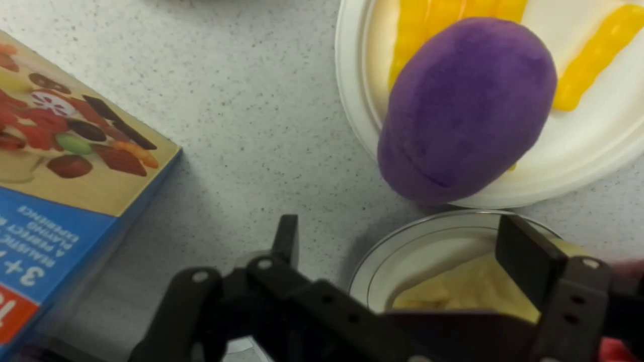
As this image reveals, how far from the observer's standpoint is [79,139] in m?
0.175

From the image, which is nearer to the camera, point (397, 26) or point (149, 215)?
point (397, 26)

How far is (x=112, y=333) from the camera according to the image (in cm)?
32.0

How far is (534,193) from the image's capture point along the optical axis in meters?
0.206

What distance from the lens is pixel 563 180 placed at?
0.203 m

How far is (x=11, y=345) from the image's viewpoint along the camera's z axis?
0.108 meters

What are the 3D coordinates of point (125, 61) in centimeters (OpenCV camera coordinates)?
(-10.8, -6.6, 20.1)

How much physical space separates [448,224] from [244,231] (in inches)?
5.30

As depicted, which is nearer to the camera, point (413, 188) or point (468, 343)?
point (468, 343)

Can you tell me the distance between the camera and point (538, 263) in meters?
0.128

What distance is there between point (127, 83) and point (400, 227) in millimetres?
186

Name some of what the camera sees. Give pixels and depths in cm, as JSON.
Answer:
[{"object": "toy", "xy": [468, 110], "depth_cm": 12.7}, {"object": "silver-rimmed plate", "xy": [375, 256], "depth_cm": 24.4}]

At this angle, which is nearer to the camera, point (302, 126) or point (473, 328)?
point (473, 328)

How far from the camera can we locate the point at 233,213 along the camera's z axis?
0.248 meters

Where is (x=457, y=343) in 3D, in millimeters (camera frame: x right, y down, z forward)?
(31, 37, 86)

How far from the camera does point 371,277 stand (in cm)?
25.3

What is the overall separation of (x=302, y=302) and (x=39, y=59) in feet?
0.672

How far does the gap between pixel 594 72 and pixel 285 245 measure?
6.63 inches
